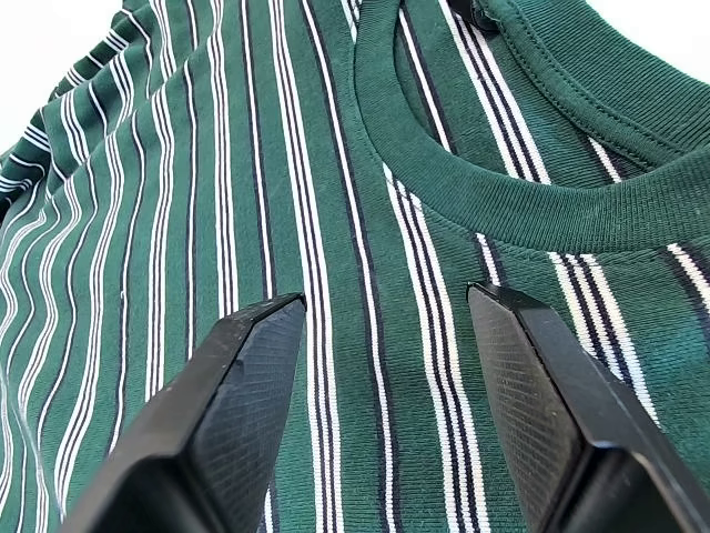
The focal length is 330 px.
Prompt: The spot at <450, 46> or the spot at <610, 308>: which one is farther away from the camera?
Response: the spot at <450, 46>

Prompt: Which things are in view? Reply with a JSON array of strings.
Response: ["green striped shirt", "two black gripper fingers", "white surface"]

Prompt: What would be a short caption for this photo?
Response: Gripper over a striped green shirt

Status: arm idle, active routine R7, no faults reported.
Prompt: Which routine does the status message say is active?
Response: The active routine is R7.

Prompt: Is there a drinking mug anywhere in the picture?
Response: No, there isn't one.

